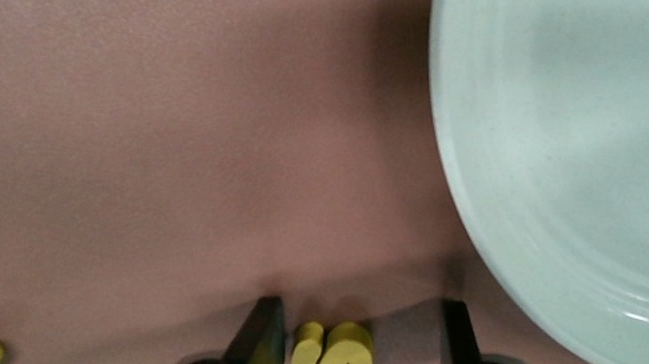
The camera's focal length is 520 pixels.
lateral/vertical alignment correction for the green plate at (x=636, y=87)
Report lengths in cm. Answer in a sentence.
Translate 7.4 centimetres right and 7.7 centimetres up.
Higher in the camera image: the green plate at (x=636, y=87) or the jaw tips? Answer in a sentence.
The green plate at (x=636, y=87) is higher in the camera image.
